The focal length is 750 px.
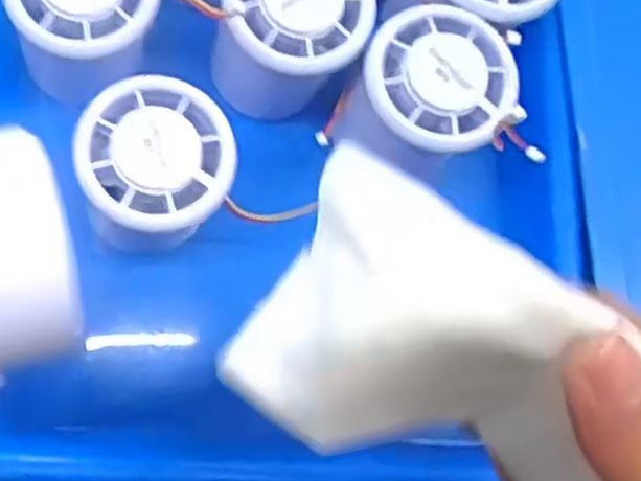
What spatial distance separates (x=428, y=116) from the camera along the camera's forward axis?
0.962ft

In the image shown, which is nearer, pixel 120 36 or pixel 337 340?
pixel 337 340

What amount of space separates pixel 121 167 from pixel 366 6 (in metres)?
0.111

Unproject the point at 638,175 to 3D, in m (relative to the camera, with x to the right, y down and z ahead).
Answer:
(0.260, -0.053, 0.727)

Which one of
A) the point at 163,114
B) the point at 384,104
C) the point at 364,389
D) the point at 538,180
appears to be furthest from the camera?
the point at 538,180

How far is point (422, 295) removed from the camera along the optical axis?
192mm

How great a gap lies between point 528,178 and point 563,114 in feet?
0.094

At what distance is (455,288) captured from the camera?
18.9cm

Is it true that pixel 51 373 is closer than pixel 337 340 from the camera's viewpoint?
No

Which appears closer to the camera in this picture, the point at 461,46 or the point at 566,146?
the point at 461,46

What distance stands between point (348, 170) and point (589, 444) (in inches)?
3.34

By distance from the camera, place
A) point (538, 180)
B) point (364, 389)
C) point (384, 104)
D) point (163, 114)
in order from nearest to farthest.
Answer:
point (364, 389) < point (163, 114) < point (384, 104) < point (538, 180)

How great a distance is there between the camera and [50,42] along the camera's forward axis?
261 mm

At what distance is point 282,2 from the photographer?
0.930 ft

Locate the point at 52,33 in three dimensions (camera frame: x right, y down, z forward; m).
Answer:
(-0.096, -0.075, 0.260)

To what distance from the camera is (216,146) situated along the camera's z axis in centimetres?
26.8

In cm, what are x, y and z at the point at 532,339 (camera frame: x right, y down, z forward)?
(4.7, 2.3, 18.9)

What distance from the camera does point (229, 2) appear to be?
28.5cm

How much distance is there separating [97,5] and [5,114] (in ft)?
0.188

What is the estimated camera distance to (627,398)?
18.1 centimetres

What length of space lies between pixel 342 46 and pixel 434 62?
0.033 metres

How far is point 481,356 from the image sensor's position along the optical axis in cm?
19.2
